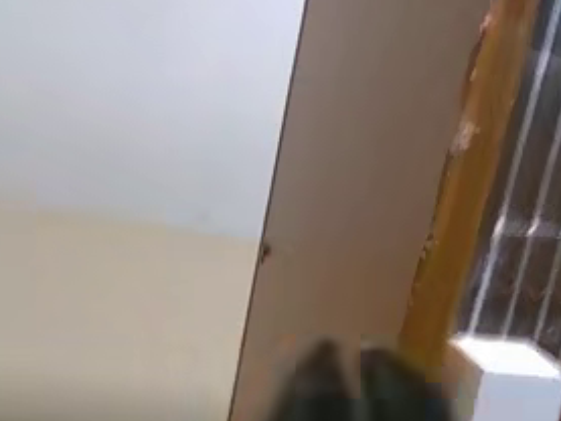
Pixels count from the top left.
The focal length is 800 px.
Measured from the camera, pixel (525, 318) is 14.2 centimetres away.
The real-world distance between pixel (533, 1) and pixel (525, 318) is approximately 5.7 centimetres.
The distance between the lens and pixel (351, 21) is 18.1 centimetres.
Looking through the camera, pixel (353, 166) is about 15.6 centimetres away.
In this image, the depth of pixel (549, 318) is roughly 14.3 centimetres.
